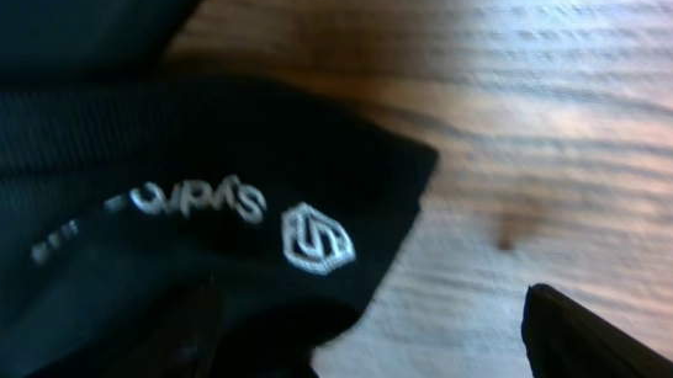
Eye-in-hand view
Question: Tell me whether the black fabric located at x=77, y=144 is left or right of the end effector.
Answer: Left

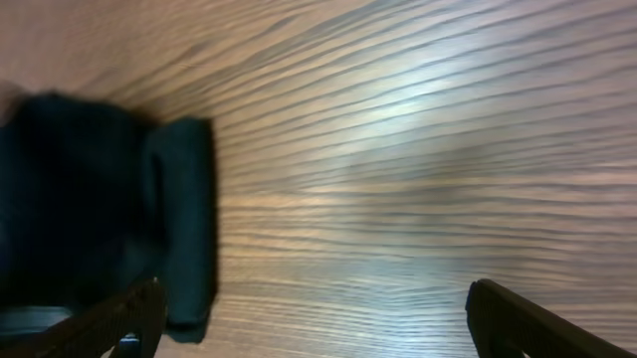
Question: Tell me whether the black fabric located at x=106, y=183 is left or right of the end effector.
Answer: Left

